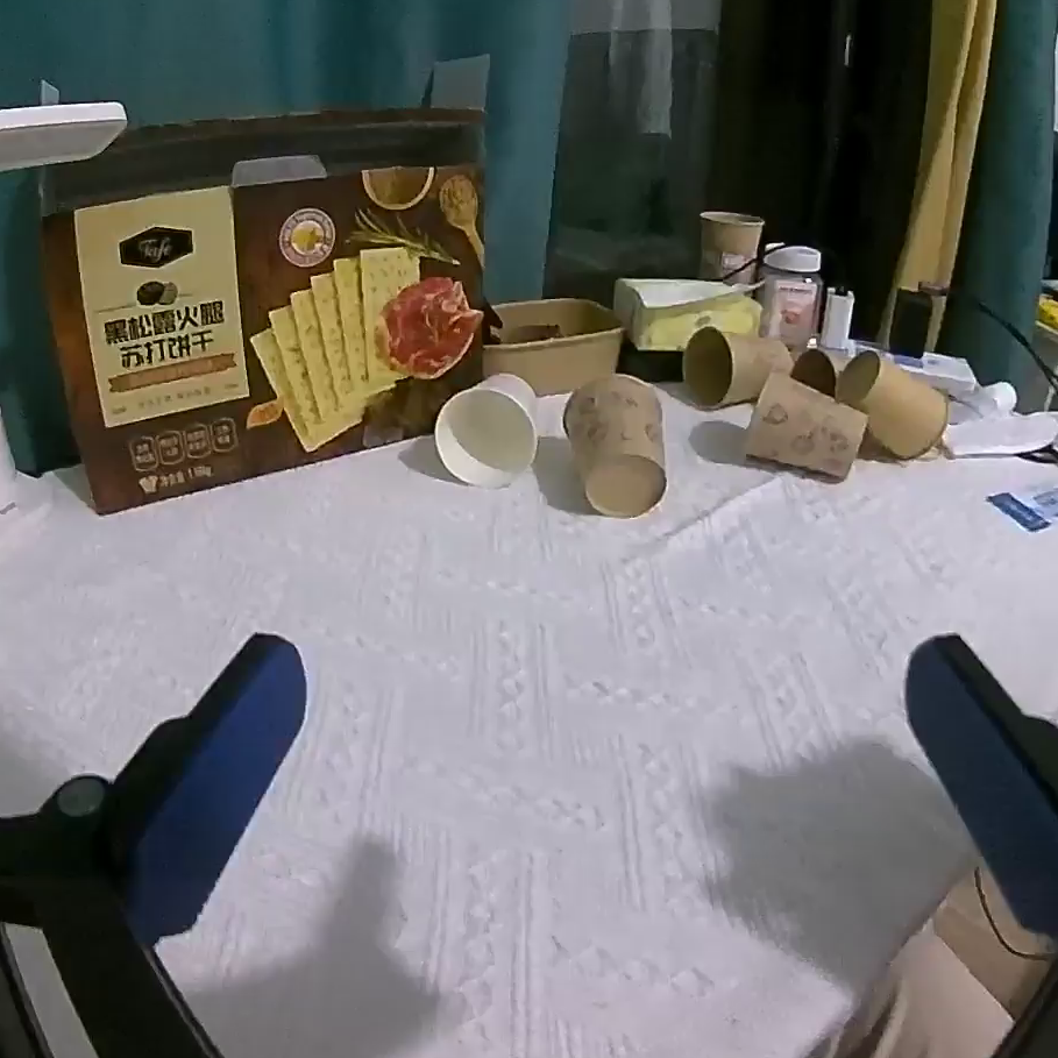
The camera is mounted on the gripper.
The width of the printed brown cup near <613, 419> is 2.3 inches.
The real width of the white cup near <484, 424> is roughly 2.9 inches.
The overall length of the printed brown cup near <613, 419> works out to 3.9 inches.
